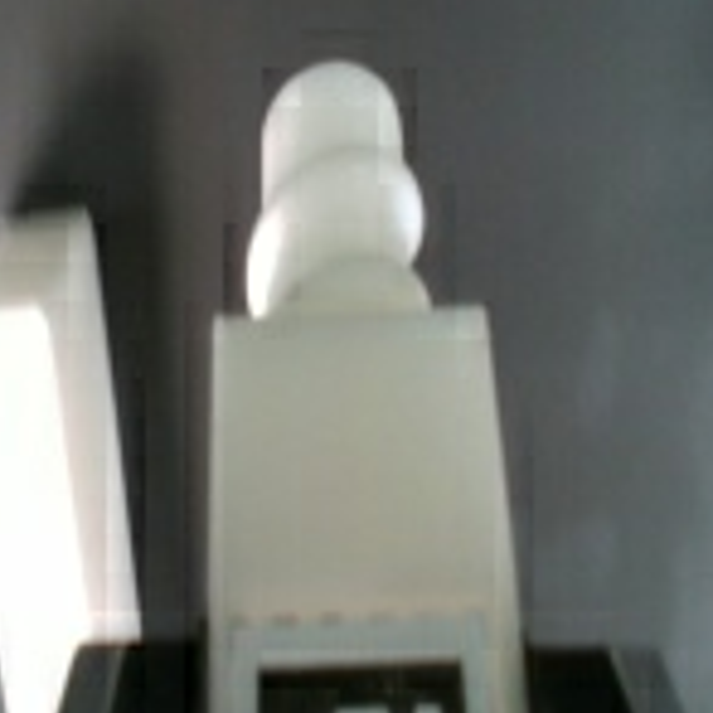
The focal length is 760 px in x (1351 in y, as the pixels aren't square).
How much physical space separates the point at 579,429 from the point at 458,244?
40 millimetres

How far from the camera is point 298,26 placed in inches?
6.29

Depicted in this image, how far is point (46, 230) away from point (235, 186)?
42 mm

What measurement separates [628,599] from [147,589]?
4.71 inches

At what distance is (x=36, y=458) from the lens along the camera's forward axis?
0.495 feet

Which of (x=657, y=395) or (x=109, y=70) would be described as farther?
(x=657, y=395)

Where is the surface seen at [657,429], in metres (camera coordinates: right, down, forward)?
(0.070, 0.009, 0.185)

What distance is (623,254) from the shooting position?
0.572 ft

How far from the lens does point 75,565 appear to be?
0.517 ft

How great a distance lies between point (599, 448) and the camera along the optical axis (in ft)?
0.610

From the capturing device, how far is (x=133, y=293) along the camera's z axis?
0.569ft

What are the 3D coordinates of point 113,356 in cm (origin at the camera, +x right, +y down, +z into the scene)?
(-5.7, 0.0, 17.6)

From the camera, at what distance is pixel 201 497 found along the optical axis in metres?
0.187

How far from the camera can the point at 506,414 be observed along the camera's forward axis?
0.183 m

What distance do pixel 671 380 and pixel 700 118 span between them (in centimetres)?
3.5

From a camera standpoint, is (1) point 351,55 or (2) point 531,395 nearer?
(1) point 351,55

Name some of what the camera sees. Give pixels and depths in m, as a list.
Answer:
- white slab (36, 438): 0.150 m
